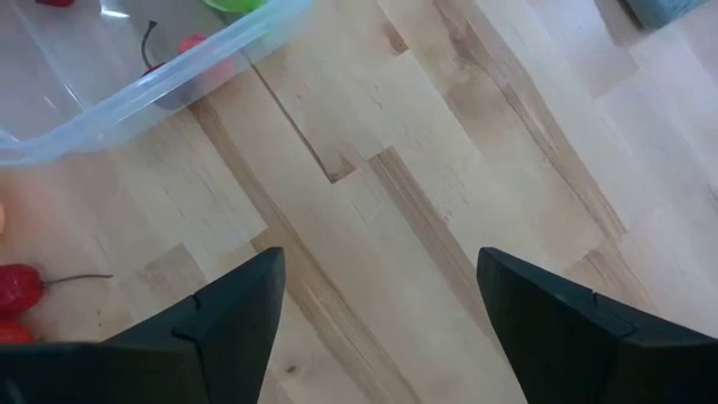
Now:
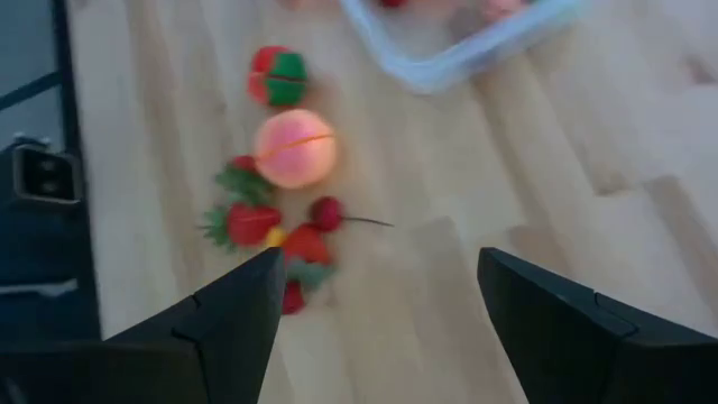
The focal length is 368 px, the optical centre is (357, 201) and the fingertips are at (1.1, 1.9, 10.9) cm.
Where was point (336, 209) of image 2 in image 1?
[29, 277]
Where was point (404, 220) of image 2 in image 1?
[128, 263]
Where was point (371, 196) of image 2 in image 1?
[80, 246]
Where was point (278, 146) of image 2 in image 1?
out of view
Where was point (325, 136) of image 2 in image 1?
out of view
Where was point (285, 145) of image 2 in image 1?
out of view
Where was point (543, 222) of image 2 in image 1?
[285, 223]
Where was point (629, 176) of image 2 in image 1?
[356, 157]
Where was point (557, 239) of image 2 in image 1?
[301, 237]
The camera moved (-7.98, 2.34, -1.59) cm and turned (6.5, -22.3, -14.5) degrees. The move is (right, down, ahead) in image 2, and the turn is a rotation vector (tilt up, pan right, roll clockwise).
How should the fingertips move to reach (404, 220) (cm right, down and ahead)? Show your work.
Same point in image 1: (128, 263)
Lens distortion: small
Without the rotation = (128, 263) rotated by (-6.5, 22.3, 14.5) degrees = (280, 259)
Shift in x = 280 − 404 = -124 px
Pixels from centre = 280 − 357 = -77 px
Depth = (focal length × move right − pixels from centre × move ahead) ÷ shift = (368 × (-7.98) − (-77) × (-1.59)) ÷ (-124) = (-2936.64 − 122.43) ÷ (-124) = -3059.07 ÷ (-124) = 24.7 cm
Right of the camera = (x − centre x) × depth ÷ focal length = (404 − 357) × 24.7 ÷ 368 = 3.2 cm
Down from the camera = (y − centre y) × depth ÷ focal length = (220 − 201) × 24.7 ÷ 368 = 1.3 cm
From the fingertips = (right, down, depth) − fingertips = (3.2, 1.3, 24.7) − (1.1, 1.9, 10.9) = (2.1, -0.6, 13.8) cm
If I closed now, would that point be between the fingertips? no
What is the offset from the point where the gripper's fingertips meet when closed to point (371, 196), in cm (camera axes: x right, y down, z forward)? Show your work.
Same point in image 1: (80, 246)
Lens distortion: small
Without the rotation = (80, 246) rotated by (-6.5, 22.3, 14.5) degrees = (252, 234)
Shift in x = 252 − 371 = -119 px
Pixels from centre = 252 − 357 = -105 px
Depth = (focal length × move right − pixels from centre × move ahead) ÷ shift = (368 × (-7.98) − (-105) × (-1.59)) ÷ (-119) = (-2936.64 − 166.95) ÷ (-119) = -3103.59 ÷ (-119) = 26.1 cm
Right of the camera = (x − centre x) × depth ÷ focal length = (371 − 357) × 26.1 ÷ 368 = 1.0 cm
Down from the camera = (y − centre y) × depth ÷ focal length = (196 − 201) × 26.1 ÷ 368 = -0.4 cm
From the fingertips = (right, down, depth) − fingertips = (1.0, -0.4, 26.1) − (1.1, 1.9, 10.9) = (-0.1, -2.3, 15.2) cm
If I closed now, would that point be between the fingertips? no
